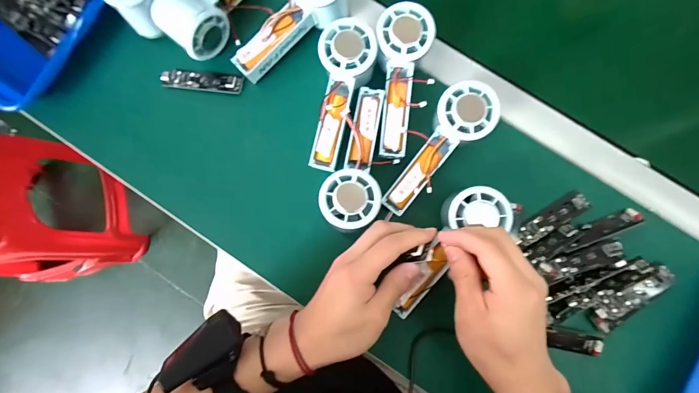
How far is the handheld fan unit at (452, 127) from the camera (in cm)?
35.6
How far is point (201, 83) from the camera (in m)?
0.40
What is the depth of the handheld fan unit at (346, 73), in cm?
37.8
